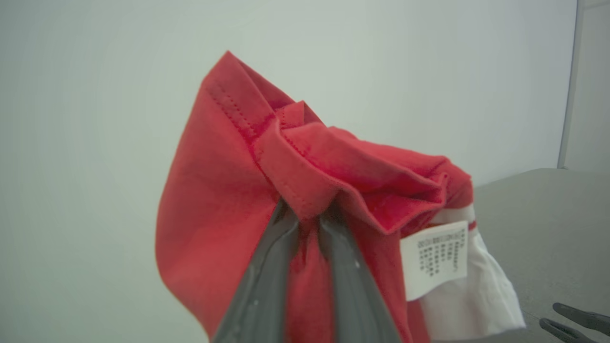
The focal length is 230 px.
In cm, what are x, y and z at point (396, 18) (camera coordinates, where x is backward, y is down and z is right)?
(-59.9, -43.7, 24.6)

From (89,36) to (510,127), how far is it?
4.508 feet

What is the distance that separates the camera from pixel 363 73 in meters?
0.608

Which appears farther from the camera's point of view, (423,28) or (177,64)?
(423,28)

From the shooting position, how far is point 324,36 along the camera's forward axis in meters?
0.543

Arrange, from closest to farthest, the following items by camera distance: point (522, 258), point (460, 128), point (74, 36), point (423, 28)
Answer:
1. point (74, 36)
2. point (522, 258)
3. point (423, 28)
4. point (460, 128)

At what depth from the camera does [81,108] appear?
0.389 meters

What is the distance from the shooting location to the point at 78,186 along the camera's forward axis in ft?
1.351

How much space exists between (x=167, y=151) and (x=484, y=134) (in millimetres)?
1078

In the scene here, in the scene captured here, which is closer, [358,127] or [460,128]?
[358,127]

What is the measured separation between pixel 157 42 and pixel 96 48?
0.328ft

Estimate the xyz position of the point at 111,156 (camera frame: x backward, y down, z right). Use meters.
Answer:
(-0.425, -0.047, -0.368)

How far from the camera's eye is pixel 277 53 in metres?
0.508

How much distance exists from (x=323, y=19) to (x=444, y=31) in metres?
0.411

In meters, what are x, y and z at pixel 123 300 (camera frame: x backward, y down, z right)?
(-0.486, 0.263, -0.401)

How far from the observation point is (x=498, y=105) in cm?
87.3

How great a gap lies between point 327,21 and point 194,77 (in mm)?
334

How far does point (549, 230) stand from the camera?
516mm

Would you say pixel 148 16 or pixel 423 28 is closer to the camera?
pixel 148 16

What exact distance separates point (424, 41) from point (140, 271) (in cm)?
94.3

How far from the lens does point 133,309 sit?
498 mm

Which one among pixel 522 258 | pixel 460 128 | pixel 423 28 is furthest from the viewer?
pixel 460 128

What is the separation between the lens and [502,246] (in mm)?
481
